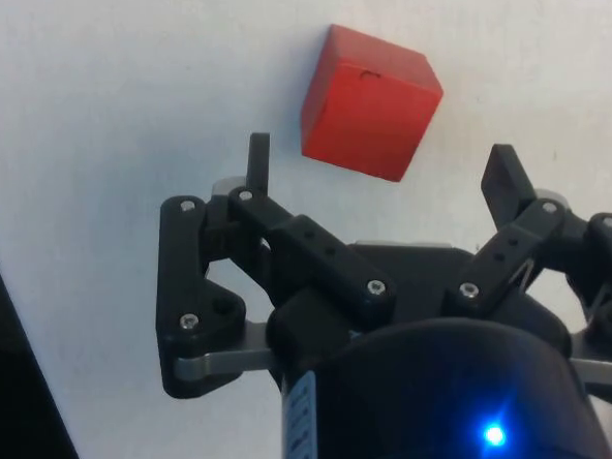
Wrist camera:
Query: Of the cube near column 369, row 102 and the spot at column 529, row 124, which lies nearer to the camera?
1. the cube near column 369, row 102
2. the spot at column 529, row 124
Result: 1. the cube near column 369, row 102
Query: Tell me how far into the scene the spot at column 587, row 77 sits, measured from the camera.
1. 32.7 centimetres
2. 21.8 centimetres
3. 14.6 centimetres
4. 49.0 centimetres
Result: 1. 32.7 centimetres
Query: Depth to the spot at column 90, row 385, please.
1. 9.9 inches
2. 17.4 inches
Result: 2. 17.4 inches
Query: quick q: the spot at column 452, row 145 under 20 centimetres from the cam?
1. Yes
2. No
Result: 2. No
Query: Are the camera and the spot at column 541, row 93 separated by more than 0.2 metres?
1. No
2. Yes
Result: 2. Yes
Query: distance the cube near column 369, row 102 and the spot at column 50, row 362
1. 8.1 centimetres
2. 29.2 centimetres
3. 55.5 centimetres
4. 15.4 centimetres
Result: 2. 29.2 centimetres
